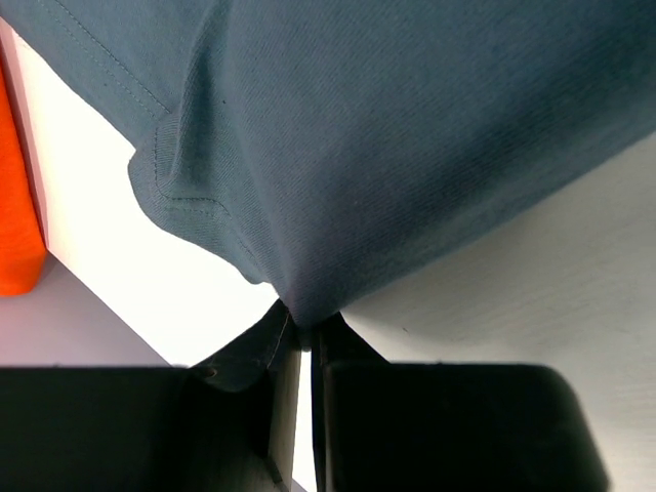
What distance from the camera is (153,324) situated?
0.876 ft

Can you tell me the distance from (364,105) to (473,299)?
0.061m

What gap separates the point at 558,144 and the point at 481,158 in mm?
14

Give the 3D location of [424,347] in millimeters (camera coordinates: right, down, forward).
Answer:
(34, 32, 135)

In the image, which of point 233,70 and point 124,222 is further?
point 124,222

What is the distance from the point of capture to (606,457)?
0.393 feet

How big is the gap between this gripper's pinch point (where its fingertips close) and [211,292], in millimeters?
67

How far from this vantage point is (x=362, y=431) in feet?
0.100

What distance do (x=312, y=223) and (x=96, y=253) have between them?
0.627 feet

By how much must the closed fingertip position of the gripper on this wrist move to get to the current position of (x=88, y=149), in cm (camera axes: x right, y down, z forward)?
(-9.9, -6.3, 2.6)

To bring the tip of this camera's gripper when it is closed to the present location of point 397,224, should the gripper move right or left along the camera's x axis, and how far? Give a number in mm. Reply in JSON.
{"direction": "right", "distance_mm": 24}

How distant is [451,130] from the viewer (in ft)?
0.274

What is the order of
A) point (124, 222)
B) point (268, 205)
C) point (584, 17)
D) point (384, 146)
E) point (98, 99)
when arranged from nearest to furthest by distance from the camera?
point (584, 17) → point (384, 146) → point (268, 205) → point (98, 99) → point (124, 222)

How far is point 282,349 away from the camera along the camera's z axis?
0.293 ft

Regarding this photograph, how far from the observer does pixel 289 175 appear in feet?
0.360

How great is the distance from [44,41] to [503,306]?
0.175 metres

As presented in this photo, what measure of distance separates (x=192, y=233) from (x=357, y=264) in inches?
2.88

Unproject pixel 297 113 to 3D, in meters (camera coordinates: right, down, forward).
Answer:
(-0.007, -0.035, 0.100)

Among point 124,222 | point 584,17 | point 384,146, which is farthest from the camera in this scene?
point 124,222

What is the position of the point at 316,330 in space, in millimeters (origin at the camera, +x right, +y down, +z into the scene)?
(-2, 20, 103)

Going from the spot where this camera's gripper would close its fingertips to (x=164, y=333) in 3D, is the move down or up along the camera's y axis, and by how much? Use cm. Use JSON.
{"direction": "down", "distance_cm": 3.7}

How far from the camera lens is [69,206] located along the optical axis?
0.225 m

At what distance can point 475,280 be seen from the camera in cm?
10.8

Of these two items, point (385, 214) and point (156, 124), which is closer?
point (385, 214)

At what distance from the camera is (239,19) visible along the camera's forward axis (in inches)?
3.72

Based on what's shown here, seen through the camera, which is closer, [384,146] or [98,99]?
[384,146]

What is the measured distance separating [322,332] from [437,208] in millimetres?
41
